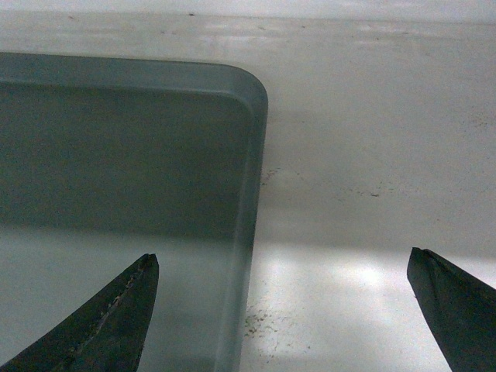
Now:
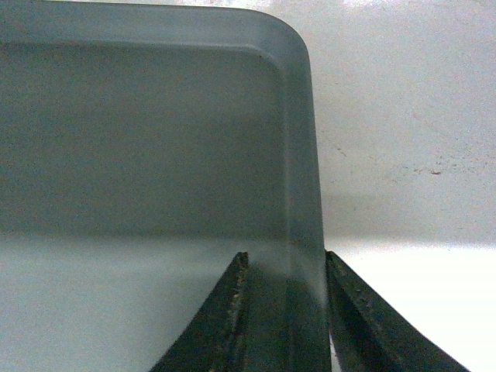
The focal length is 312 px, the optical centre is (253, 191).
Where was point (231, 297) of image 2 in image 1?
on the gripper
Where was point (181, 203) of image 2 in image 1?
[174, 214]
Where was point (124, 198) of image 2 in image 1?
[132, 209]
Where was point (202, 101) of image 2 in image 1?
[198, 137]
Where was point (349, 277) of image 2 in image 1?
on the gripper
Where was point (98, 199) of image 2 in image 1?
[113, 209]
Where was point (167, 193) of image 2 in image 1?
[164, 206]
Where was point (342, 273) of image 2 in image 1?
on the gripper
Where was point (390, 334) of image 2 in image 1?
on the gripper
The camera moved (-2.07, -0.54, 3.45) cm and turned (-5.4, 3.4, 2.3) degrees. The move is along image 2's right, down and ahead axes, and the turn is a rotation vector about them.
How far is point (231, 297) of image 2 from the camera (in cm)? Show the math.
In image 1: it moves with the camera, so can't triangulate
Depth by eye ≈ 7.6 cm
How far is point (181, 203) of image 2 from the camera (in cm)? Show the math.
In image 1: (174, 214)
Lens distortion: small
With the camera's turn undone = (174, 214) rotated by (5.4, -3.4, -2.3) degrees = (155, 188)
Shift in x = 155 - 181 = -26 px
Pixels from centre = 155 - 253 = -98 px
Depth = (focal length * move right - pixels from centre * move ahead) / shift = (312 * (-2.07) - (-98) * 3.45) / (-26) = (-645.84 - (-338.1)) / (-26) = -307.74 / (-26) = 11.8 cm
